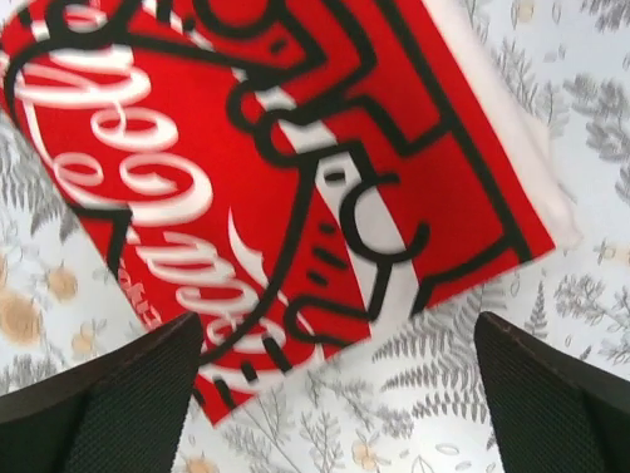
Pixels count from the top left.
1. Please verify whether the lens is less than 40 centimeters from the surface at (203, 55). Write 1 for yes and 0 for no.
1
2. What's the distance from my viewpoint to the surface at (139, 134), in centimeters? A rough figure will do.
23 centimeters
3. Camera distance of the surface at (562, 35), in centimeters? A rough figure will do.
23 centimeters
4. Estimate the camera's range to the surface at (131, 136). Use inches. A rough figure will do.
9 inches
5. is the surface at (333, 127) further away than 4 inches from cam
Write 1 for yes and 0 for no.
1
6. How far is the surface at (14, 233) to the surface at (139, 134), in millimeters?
124 millimeters
